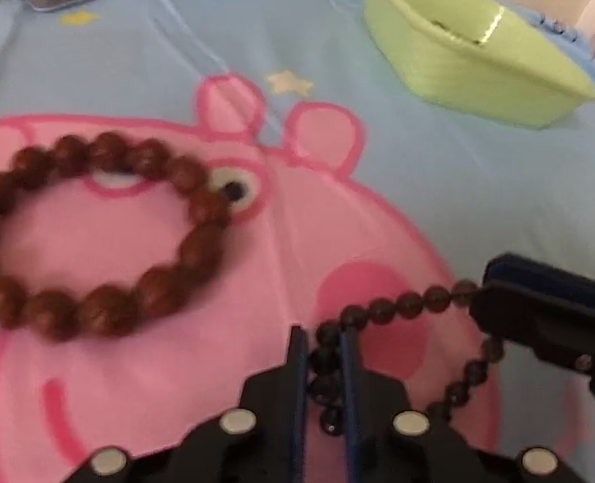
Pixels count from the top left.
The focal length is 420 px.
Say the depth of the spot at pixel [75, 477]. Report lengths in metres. 0.061 m.
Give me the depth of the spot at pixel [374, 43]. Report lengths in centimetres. 28.9 cm.
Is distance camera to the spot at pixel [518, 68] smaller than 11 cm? Nope.
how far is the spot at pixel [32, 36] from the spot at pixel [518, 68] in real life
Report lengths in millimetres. 302 mm.
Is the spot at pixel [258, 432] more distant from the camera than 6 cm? Yep.
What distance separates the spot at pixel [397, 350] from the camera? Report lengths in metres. 0.140 m.
